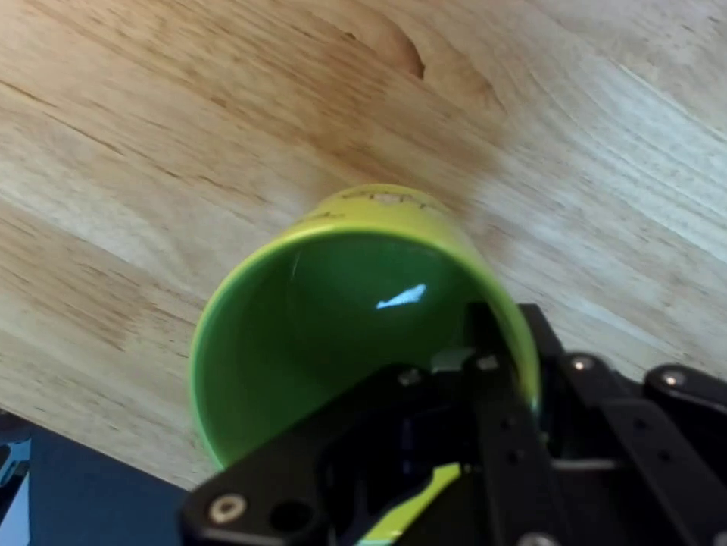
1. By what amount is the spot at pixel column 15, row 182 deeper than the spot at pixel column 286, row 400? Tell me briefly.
Estimated 4 in.
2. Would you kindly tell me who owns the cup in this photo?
I'm sorry, but the photo doesn't show who owns the cup, so I can't tell.
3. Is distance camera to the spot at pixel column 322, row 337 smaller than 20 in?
Yes.
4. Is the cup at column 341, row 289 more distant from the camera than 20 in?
No.
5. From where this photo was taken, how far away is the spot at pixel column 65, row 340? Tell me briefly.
Around 13 in.
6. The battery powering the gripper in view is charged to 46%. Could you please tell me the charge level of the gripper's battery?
It is 46%.
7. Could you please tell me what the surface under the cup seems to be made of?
The surface seems to be made of wood.
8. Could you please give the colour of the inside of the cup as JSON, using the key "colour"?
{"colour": "green"}
